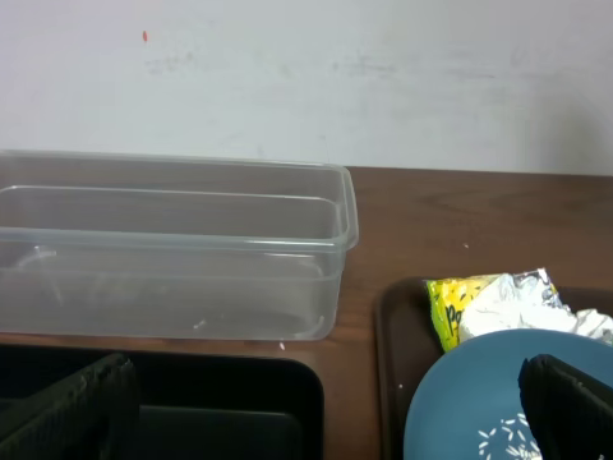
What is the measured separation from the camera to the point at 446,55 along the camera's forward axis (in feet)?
1.772

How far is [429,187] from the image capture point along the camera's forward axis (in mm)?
571

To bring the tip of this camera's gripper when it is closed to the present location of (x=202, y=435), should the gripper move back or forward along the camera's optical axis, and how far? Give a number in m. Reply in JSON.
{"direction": "forward", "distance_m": 0.159}

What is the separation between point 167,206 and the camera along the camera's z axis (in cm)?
39.1

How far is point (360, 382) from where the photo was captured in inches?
11.46

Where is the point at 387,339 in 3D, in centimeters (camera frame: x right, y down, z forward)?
(6.3, 8.5, 32.0)

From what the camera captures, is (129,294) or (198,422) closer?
(198,422)

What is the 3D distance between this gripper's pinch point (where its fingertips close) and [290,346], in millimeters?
232

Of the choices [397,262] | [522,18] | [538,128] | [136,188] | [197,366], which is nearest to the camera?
[197,366]

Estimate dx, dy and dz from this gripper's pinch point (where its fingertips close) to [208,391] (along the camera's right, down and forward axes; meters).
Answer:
(-0.065, 0.068, 0.168)

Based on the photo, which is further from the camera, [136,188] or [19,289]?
[136,188]

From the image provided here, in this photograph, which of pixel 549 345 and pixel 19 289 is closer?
pixel 549 345

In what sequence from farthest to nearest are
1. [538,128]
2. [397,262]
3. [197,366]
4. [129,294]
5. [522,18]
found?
[538,128], [522,18], [397,262], [129,294], [197,366]

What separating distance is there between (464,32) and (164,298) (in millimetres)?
488

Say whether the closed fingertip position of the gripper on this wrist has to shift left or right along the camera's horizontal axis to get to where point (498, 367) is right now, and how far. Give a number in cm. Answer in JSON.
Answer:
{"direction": "right", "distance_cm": 12.0}

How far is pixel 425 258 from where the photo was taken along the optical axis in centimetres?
42.4

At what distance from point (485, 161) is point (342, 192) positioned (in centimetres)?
37.7

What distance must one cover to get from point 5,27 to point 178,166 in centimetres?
36.4

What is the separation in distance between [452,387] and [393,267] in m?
0.173

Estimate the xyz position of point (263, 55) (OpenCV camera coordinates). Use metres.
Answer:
(-0.055, -0.228, 0.544)

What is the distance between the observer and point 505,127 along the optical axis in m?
0.588

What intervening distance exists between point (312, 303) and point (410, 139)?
1.252 ft

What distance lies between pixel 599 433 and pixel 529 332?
21.8 cm

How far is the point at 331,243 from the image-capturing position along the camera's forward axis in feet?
0.881

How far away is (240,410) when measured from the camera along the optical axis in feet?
0.880

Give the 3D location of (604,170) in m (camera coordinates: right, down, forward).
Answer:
(0.467, -0.093, 0.620)

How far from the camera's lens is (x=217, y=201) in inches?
15.18
